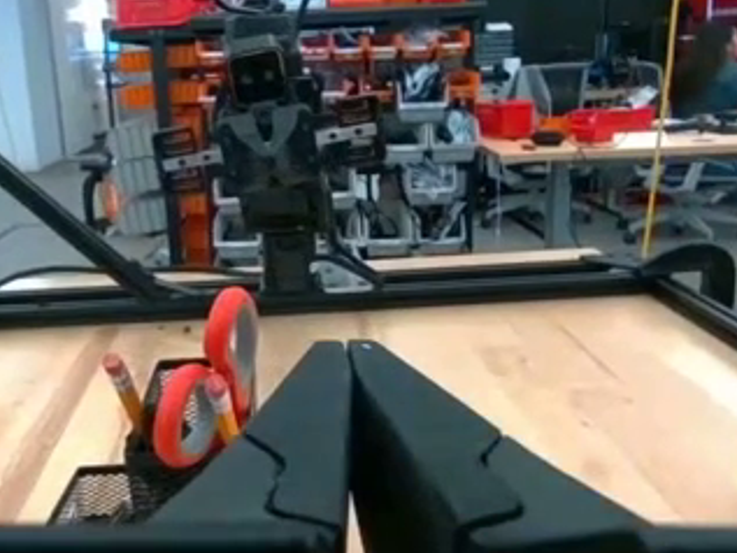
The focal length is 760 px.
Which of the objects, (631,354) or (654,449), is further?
(631,354)

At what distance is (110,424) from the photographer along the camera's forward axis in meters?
0.55

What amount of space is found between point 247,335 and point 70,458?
0.936 ft

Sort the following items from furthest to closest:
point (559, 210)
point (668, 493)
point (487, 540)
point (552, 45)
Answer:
point (552, 45) → point (559, 210) → point (668, 493) → point (487, 540)

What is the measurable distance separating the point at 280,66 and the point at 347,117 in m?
0.07

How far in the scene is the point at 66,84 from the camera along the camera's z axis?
4.98 metres

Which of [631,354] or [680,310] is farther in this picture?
[680,310]

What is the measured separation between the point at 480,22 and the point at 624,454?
7.167 ft

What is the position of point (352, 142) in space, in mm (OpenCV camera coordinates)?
(-15, -108, 601)

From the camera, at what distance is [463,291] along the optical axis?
0.80 metres

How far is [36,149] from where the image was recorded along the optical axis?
195.14 inches

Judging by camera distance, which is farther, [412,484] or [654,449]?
[654,449]

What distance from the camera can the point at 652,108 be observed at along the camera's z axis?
2708mm

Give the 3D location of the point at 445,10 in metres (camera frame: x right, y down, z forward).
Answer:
(0.235, -0.842, 2.379)

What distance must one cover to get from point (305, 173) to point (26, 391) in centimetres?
29.6

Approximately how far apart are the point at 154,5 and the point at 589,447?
8.277 ft

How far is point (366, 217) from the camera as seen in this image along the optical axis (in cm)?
251.2

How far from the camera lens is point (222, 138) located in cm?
57.7

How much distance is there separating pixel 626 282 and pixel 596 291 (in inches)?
1.27

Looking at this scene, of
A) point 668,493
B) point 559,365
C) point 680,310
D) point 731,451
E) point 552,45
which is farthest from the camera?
point 552,45

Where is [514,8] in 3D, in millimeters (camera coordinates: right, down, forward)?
(893, -1673, 4732)

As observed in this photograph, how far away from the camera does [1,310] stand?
2.442 ft

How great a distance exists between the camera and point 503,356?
2.192 feet
